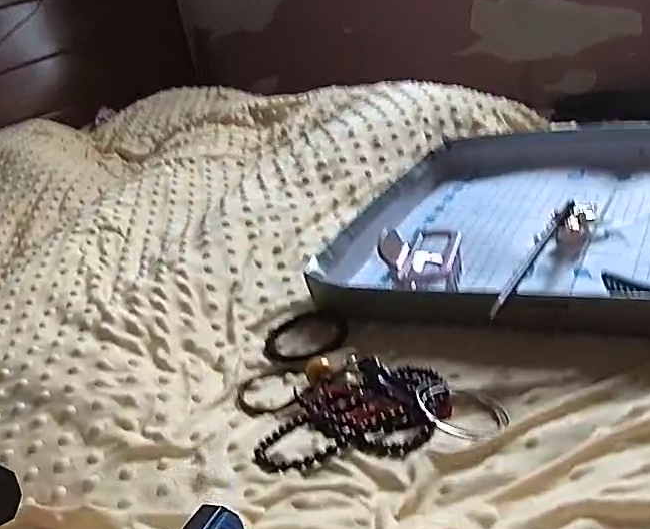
Please report the distance between the lens and the spot at pixel 538,268. Give it in inches. Round it.
16 inches
From where this photo was taken, how far away is the spot at pixel 243,398 (inches)? Round it.
14 inches
Tell me if the spot at pixel 271,399 is nearer to the camera than 7 inches.
no
Of the two, the spot at pixel 489,420 and the spot at pixel 14,166, which one is farther back?
the spot at pixel 14,166
Quick sanity check: the spot at pixel 371,120 more than 20 inches out from the camera?
yes
Find the distance between the spot at pixel 105,187 and the camera. Give it in inches. Round it.
35 inches
